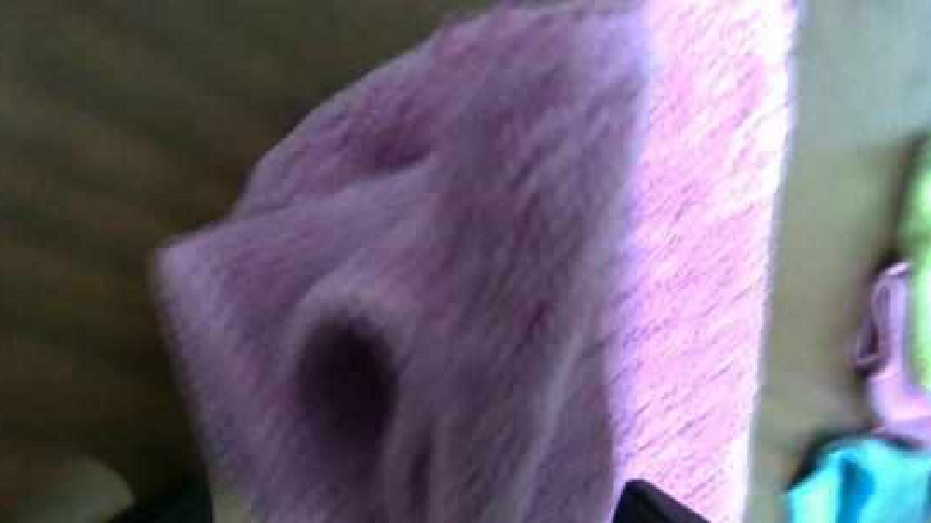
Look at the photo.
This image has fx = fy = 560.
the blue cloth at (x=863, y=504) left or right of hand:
Right.
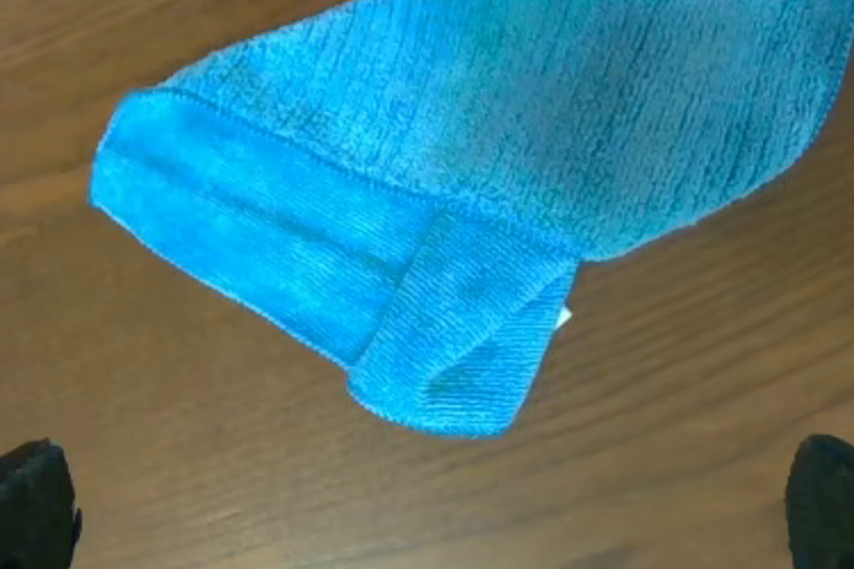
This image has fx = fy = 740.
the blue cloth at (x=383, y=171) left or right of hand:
Left.
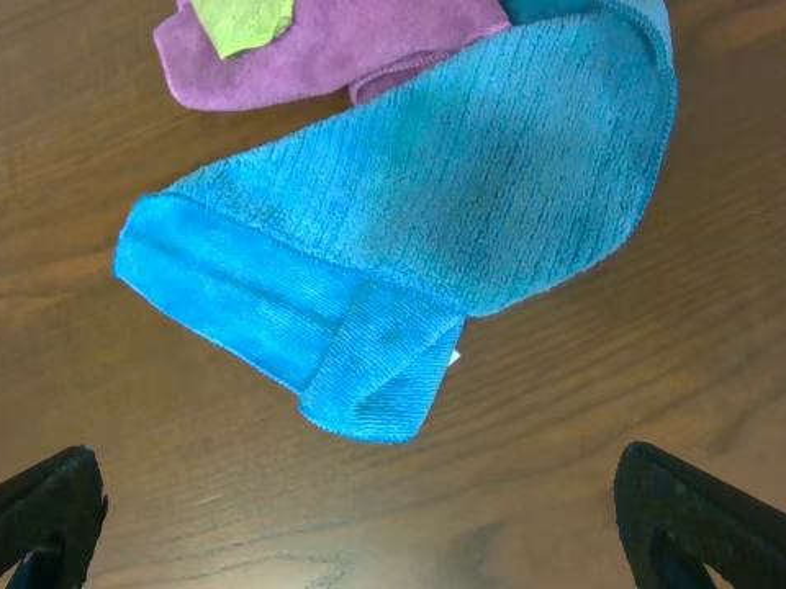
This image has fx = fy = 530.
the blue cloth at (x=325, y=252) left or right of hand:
Left.
